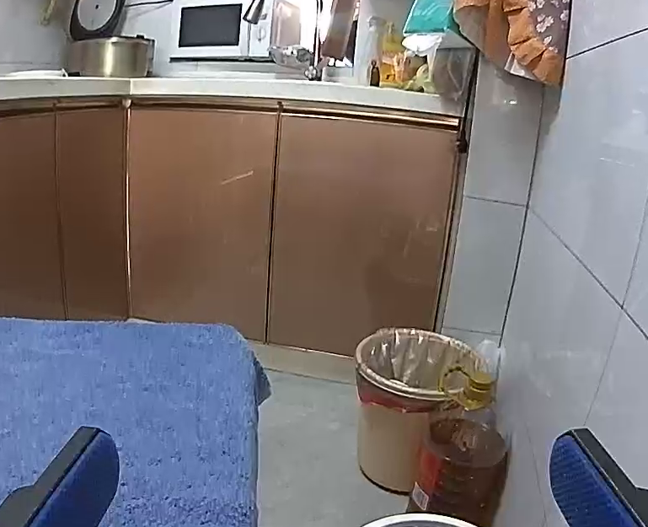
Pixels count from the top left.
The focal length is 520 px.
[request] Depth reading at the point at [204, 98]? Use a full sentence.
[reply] The distance between the lens and the point at [204, 98] is 4.2 ft.
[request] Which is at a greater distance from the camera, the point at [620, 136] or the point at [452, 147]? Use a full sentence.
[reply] Ranking the point at [620, 136] and the point at [452, 147] by depth, the farther comes out as the point at [452, 147].
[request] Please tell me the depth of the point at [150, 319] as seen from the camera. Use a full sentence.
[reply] From the viewpoint of this photo, the point at [150, 319] is 5.0 ft away.
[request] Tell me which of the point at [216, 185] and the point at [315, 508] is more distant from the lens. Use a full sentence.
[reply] For the point at [216, 185] versus the point at [315, 508], the deeper object is the point at [216, 185].
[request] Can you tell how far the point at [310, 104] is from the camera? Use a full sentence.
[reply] The camera sees the point at [310, 104] at a depth of 4.1 ft.
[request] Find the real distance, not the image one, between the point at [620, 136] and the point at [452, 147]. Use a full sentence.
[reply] A straight line from the point at [620, 136] to the point at [452, 147] would be 2.3 ft long.
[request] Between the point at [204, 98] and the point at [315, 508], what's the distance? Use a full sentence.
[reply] The direct distance between the point at [204, 98] and the point at [315, 508] works out to 3.4 ft.
